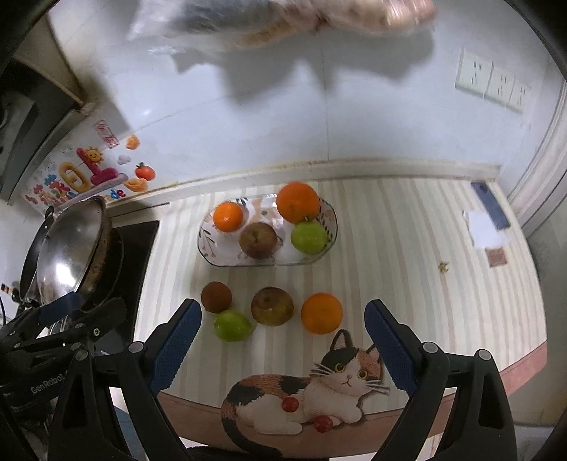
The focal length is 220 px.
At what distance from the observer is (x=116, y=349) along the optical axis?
14.00 inches

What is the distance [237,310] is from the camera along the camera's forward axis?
1.230ft

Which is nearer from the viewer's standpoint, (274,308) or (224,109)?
(274,308)

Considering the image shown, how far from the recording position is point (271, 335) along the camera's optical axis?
344 millimetres

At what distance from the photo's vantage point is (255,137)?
0.404 metres

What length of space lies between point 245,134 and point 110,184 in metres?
0.442

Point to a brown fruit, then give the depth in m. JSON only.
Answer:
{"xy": [216, 297], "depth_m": 0.345}

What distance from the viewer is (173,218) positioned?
1.685 ft

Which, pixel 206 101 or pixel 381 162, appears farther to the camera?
pixel 381 162

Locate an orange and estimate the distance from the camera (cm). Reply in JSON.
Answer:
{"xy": [322, 313], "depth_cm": 30.2}

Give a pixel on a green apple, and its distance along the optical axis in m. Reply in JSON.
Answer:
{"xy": [232, 325], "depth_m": 0.317}

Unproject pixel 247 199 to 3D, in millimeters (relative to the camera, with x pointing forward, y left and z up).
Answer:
(464, 74, 90)

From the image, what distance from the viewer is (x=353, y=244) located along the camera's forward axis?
0.401 m

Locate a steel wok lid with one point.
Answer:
(69, 248)

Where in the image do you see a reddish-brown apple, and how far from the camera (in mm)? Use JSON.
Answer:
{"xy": [272, 306], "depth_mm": 314}

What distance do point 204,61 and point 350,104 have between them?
0.872 feet

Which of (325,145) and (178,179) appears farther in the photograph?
(178,179)

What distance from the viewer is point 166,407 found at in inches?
11.42

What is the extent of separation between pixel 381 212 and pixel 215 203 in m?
0.382

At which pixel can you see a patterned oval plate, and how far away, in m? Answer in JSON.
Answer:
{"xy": [209, 252], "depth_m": 0.422}

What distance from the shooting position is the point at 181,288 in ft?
1.364

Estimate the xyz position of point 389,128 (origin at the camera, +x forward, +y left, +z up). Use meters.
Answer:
(0.364, -0.220, 0.229)

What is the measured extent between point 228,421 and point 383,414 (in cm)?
25.8
